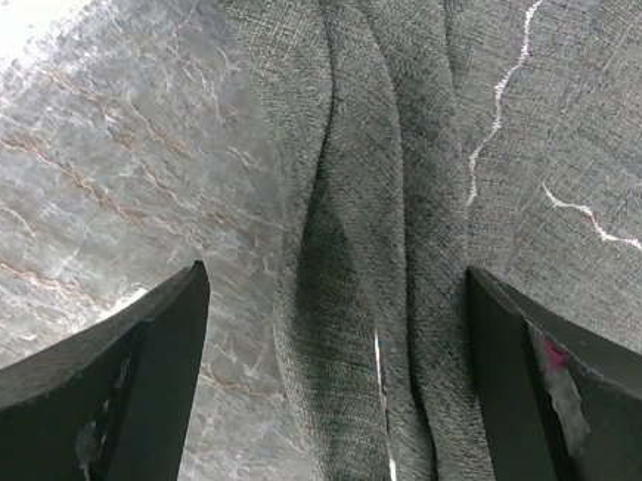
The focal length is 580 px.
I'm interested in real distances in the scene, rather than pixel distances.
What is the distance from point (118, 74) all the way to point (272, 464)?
140 millimetres

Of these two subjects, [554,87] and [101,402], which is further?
[554,87]

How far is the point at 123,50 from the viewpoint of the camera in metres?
0.162

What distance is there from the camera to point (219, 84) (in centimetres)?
16.8

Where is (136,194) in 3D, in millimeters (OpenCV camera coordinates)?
(-55, -14, 174)

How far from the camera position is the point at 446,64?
0.506 feet

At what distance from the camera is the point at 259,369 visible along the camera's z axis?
7.75 inches

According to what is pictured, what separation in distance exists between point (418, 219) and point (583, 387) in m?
0.081

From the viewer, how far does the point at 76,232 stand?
17.5 cm

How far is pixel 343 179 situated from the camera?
6.09 inches

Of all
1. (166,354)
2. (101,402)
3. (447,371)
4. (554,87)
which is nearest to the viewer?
(101,402)

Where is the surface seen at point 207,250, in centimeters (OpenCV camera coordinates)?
(-3.5, 0.3, 18.2)

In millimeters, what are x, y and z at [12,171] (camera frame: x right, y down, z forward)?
(-89, -20, 167)

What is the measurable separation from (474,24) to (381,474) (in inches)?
5.64

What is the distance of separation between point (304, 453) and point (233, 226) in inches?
3.43

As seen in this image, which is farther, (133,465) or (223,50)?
(223,50)

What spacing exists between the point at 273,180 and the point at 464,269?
64mm

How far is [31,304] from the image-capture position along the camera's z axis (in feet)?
0.589

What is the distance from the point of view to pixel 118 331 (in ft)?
0.337

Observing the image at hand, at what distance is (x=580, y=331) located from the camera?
100 millimetres

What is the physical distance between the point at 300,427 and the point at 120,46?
130 millimetres

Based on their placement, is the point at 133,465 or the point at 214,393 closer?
the point at 133,465

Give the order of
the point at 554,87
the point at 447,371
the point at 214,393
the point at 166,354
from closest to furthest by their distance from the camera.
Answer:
the point at 166,354, the point at 447,371, the point at 554,87, the point at 214,393
